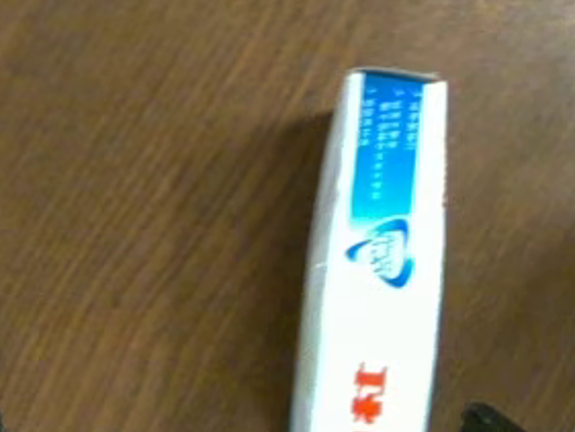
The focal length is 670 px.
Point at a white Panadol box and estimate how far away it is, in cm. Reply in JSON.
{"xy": [369, 330], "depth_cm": 15.8}
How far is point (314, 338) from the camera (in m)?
0.16
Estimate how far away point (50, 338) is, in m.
0.22
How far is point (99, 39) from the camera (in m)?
0.22
